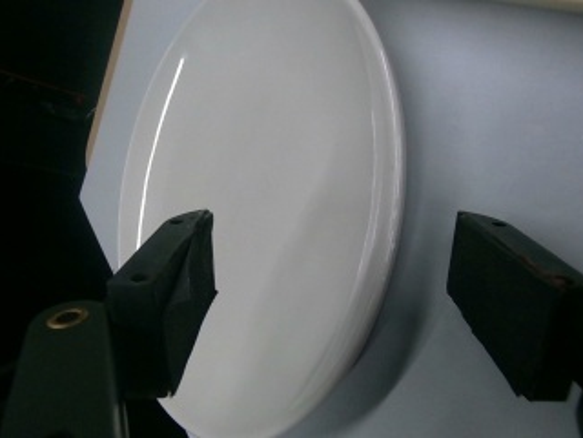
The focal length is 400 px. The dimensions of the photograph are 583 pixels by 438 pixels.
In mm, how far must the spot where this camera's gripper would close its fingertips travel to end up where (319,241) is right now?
32

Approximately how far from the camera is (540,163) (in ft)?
0.32

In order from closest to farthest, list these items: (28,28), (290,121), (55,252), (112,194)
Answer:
(290,121) → (112,194) → (55,252) → (28,28)

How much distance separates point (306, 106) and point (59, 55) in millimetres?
1640

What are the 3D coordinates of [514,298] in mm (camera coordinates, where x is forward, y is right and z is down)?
(71, 40, 14)

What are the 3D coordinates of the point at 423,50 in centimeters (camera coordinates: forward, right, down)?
(12.3, 4.1, -5.3)

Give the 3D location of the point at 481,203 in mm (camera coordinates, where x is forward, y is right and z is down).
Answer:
(106, 51, -4)

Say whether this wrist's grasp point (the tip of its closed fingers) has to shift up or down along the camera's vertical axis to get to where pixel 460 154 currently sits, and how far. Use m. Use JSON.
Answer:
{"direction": "up", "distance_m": 0.026}

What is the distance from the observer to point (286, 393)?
14.9cm

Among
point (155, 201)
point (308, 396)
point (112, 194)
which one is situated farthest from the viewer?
point (112, 194)

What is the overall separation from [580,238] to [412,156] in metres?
0.05

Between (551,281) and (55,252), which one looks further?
(55,252)

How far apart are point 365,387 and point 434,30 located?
0.374 ft

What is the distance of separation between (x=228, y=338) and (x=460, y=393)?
105mm

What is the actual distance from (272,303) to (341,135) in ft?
0.23

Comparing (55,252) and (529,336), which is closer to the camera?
(529,336)

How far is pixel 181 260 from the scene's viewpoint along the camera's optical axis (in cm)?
8.3

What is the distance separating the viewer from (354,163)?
0.14 metres

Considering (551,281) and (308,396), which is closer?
(551,281)

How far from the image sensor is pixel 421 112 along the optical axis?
0.12 metres

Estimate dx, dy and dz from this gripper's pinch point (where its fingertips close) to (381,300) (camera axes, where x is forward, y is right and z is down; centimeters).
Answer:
(1.0, 1.7, 1.8)

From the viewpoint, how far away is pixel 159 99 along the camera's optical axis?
0.23 m

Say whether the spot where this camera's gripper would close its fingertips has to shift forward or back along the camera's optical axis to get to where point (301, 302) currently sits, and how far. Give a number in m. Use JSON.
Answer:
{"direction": "forward", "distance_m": 0.035}

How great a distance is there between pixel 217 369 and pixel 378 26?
0.515ft

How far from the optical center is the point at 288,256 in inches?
6.14

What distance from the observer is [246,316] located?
17.1 cm

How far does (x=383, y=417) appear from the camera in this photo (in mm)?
120
